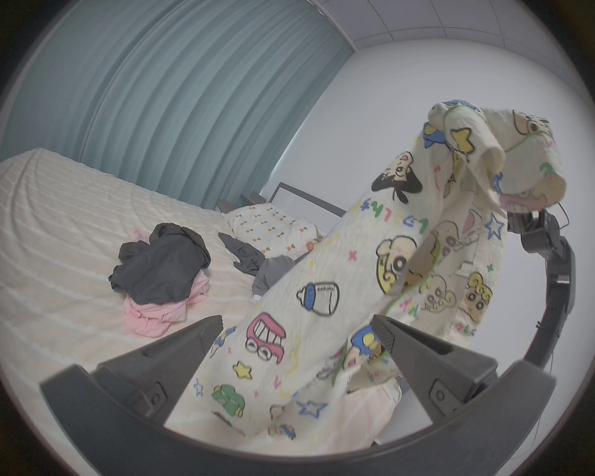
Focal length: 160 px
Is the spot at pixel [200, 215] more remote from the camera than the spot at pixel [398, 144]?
Yes.
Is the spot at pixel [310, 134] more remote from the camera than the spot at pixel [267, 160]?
No.
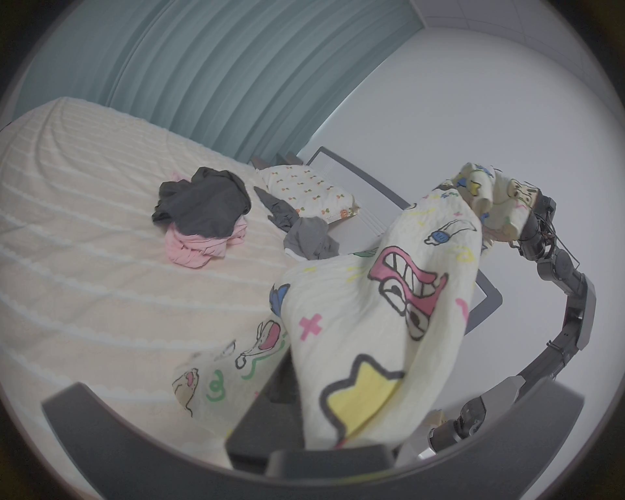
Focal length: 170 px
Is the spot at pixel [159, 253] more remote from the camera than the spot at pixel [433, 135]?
No.
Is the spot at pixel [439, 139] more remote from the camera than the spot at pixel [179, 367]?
Yes.
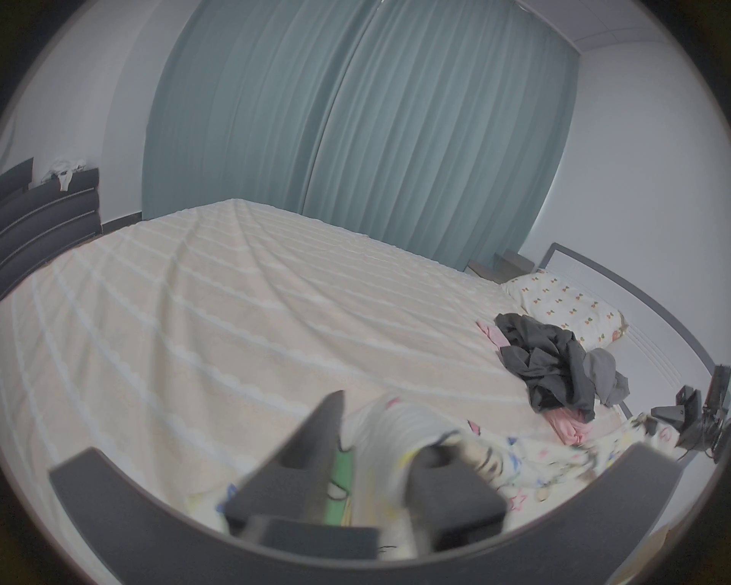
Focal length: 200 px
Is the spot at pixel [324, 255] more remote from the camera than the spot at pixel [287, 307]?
Yes.
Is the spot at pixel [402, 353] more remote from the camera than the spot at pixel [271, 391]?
Yes.
